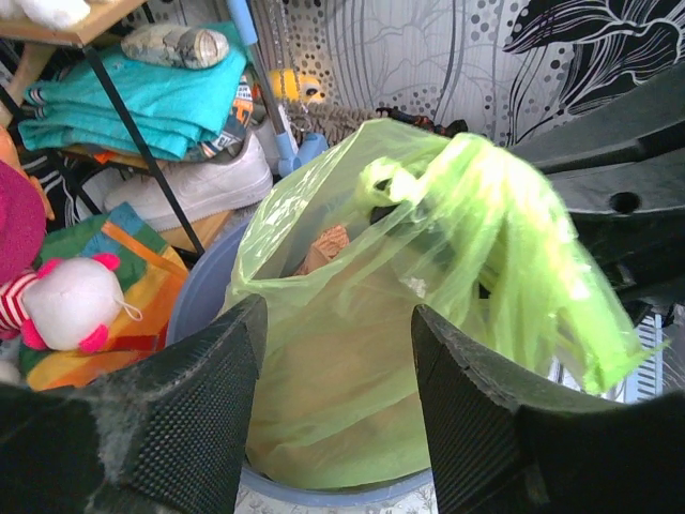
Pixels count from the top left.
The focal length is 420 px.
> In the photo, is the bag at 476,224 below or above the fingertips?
above
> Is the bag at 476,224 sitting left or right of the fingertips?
right
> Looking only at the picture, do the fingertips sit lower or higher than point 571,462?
higher
